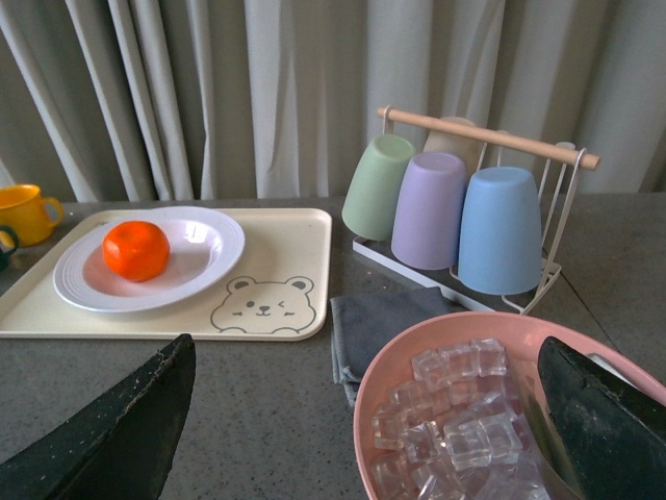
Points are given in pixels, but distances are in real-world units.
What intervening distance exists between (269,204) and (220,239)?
16.2 cm

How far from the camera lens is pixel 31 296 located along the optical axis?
0.49 meters

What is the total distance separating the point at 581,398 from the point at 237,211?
0.60 metres

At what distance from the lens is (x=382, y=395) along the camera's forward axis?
11.15 inches

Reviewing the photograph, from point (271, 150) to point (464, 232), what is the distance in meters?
0.35

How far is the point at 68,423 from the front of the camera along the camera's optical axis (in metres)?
0.07

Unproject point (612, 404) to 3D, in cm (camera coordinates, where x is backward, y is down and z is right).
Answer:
(-7.6, 2.8, 5.2)

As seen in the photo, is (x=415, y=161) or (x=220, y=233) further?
(x=220, y=233)

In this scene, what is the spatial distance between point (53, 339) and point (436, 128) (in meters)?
0.47

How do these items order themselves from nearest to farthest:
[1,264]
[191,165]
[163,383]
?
1. [163,383]
2. [1,264]
3. [191,165]

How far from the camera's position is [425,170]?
0.39m

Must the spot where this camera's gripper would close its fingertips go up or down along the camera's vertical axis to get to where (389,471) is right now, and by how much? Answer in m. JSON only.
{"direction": "down", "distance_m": 0.106}

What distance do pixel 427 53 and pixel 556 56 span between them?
178mm

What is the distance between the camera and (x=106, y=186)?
28.03 inches

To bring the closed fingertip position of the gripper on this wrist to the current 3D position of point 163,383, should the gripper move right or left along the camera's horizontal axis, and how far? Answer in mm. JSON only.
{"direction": "left", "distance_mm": 42}

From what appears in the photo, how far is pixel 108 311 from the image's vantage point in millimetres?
422

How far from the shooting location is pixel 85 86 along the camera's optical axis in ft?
2.02

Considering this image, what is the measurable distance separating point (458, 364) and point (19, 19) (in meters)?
0.69

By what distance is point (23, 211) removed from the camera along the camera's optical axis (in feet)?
1.87

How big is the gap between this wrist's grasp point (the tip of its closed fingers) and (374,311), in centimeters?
33.9

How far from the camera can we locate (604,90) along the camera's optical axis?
24.81 inches

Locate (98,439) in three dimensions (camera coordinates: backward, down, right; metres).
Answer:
(-0.066, 0.030, -0.038)

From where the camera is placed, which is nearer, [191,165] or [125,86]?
[125,86]

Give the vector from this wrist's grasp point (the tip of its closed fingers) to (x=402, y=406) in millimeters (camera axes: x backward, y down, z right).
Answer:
(-184, 82, 39)

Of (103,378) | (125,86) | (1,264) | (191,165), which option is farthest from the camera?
(191,165)

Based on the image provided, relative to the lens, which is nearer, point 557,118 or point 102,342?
point 102,342

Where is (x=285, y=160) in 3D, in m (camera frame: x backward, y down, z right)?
(-0.653, -0.148, -0.075)
